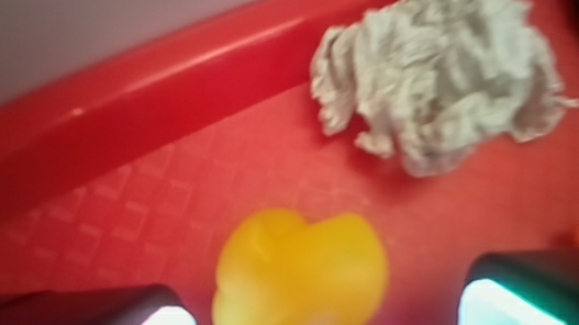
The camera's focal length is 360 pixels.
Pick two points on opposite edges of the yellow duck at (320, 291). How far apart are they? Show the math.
Real size ≈ 3.1 cm
Edges: (216, 284), (383, 296)
Apparent size = sqrt((383 - 216)^2 + (296 - 284)^2) = 167 px
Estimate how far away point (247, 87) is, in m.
0.092
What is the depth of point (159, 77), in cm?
8.0
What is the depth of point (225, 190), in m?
0.088
